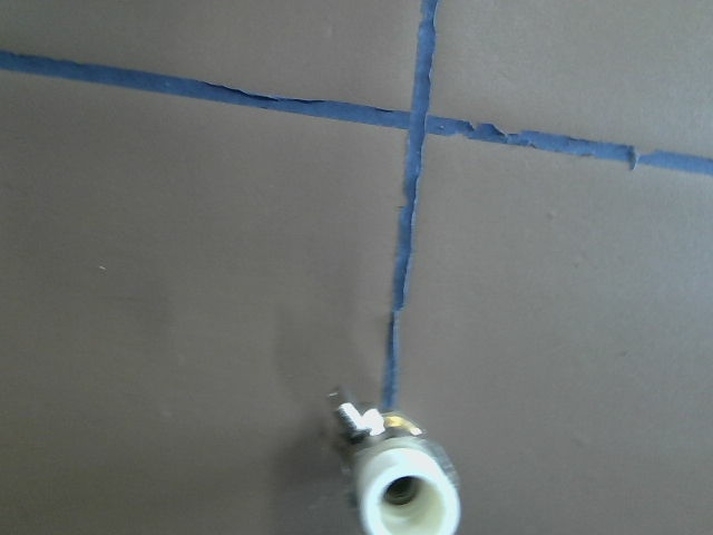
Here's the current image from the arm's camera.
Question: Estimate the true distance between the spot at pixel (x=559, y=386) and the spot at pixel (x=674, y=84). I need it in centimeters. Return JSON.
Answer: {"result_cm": 19.0}

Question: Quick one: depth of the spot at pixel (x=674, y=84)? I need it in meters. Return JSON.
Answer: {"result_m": 0.304}

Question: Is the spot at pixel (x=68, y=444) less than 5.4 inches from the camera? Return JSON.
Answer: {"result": false}

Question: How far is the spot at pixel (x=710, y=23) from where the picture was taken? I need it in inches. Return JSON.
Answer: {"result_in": 12.1}

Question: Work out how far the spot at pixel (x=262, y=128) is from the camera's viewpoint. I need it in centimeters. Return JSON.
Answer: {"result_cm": 28.1}

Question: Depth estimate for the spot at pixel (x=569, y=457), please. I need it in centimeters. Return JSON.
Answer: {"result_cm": 28.5}

